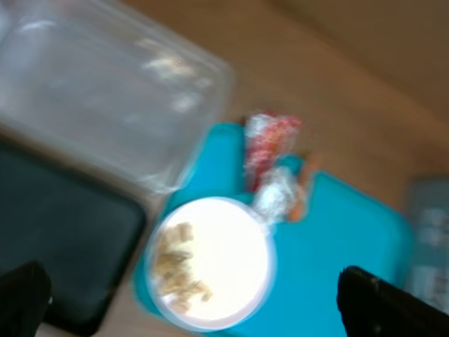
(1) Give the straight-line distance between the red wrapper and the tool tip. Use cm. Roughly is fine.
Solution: About 41cm
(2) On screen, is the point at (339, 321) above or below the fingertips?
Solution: Below
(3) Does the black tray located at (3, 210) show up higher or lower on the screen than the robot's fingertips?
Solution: Higher
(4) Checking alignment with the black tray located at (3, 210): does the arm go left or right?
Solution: Left
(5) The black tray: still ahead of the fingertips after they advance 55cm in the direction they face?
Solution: No
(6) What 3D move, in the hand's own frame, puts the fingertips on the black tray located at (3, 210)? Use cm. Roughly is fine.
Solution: Left 25cm, down 15cm, forward 27cm
